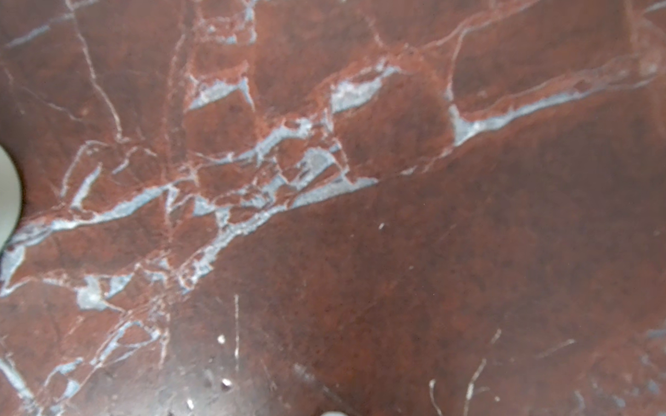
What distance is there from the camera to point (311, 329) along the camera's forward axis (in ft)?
0.310

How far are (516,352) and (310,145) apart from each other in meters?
0.073

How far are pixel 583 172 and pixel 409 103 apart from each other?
46mm

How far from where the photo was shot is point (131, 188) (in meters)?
0.097

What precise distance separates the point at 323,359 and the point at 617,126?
91mm

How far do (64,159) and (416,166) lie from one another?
9.1 centimetres

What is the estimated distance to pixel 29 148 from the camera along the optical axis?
0.321 ft

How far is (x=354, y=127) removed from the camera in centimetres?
9.5

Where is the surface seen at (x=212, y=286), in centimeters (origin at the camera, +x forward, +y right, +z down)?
(9.6, -3.2, 1.9)

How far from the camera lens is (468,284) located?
3.69 inches

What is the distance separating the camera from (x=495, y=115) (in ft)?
0.310

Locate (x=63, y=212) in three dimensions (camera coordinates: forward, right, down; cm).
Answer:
(9.7, -7.1, 0.1)

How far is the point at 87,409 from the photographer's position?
0.315ft

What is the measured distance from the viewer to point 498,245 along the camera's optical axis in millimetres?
94

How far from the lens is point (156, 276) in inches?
3.78

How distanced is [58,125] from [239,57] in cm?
5.0

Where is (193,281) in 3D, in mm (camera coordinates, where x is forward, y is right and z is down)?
(96, -37, 18)

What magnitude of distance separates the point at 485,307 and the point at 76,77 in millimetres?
119
